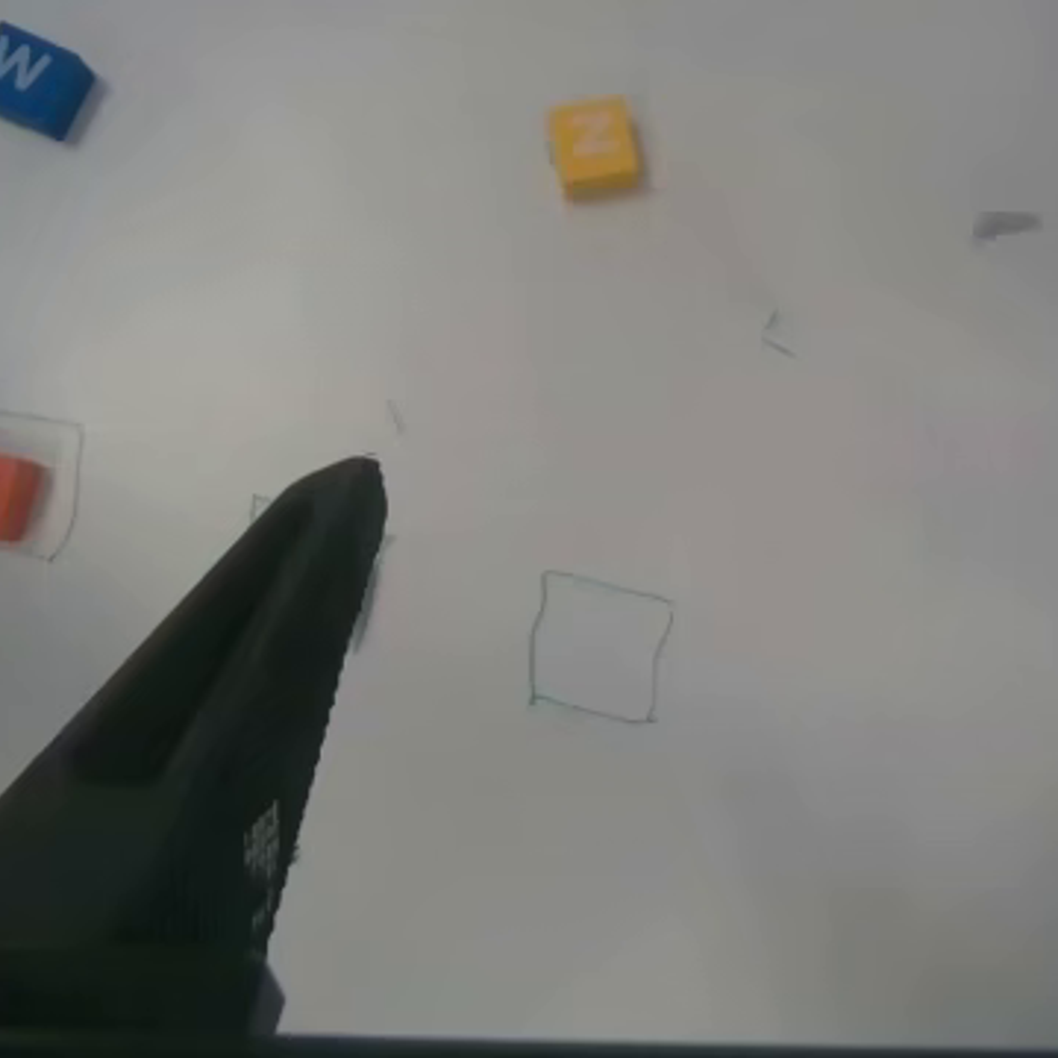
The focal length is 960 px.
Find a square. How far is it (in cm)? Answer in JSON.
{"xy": [603, 621], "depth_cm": 35.8}
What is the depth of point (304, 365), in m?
0.356
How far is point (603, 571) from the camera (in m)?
0.360
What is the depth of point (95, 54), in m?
0.359
